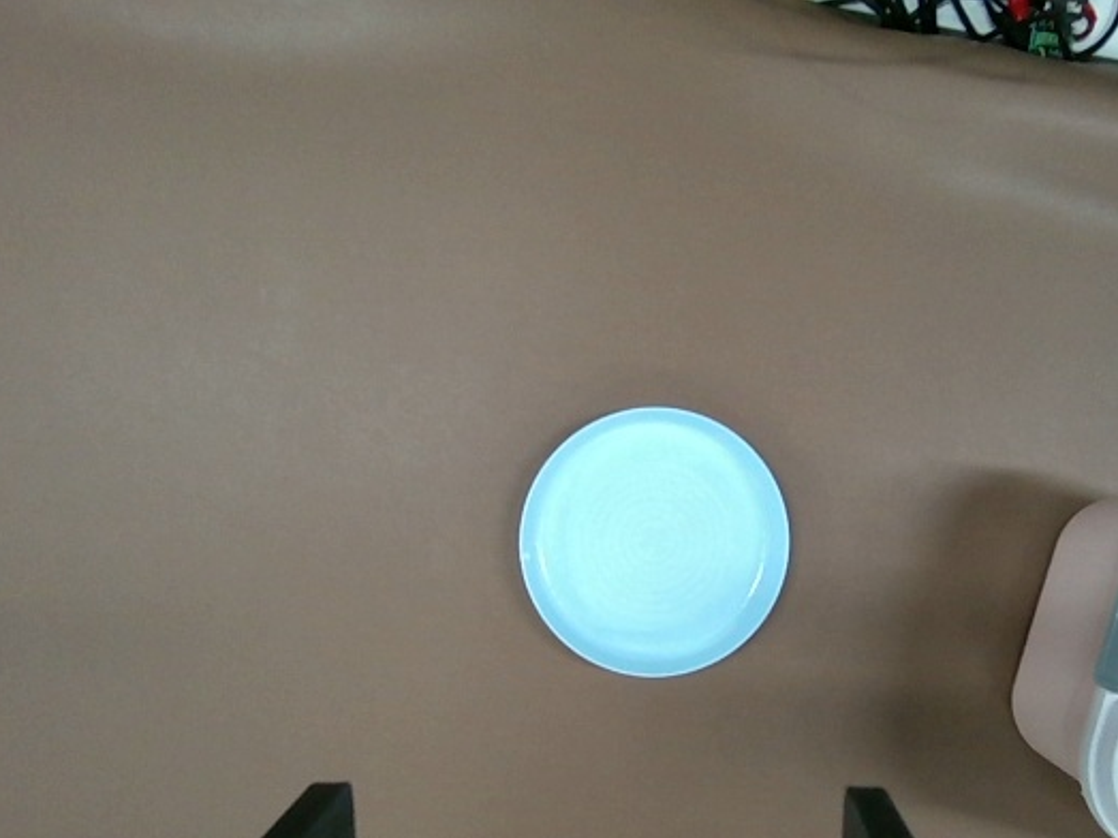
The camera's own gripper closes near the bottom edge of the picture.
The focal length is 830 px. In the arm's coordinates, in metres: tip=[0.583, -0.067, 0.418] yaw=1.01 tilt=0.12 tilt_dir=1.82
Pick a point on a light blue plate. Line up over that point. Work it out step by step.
Light blue plate: at (655, 531)
Going straight down, the gripper lands at: (588, 609)
Offset right in the image ≈ 0.048 m
Offset up in the image ≈ 0.054 m
Image right, in the arm's axes = (cos(yaw), sin(yaw)) = (cos(1.01), sin(1.01)) = (0.532, 0.847)
Image up, in the arm's axes = (-sin(yaw), cos(yaw)) = (-0.847, 0.532)
Move = offset right * image right + offset up * image up = 0.048 * (0.532, 0.847) + 0.054 * (-0.847, 0.532) = (-0.020, 0.069) m
Goal = tip + move = (0.583, -0.067) + (-0.020, 0.069) = (0.563, 0.002) m
Distance to move = sqrt((-0.020)^2 + 0.069^2) = 0.072 m
Already lined up (within 0.02 m)? 0.072 >= 0.02, so no
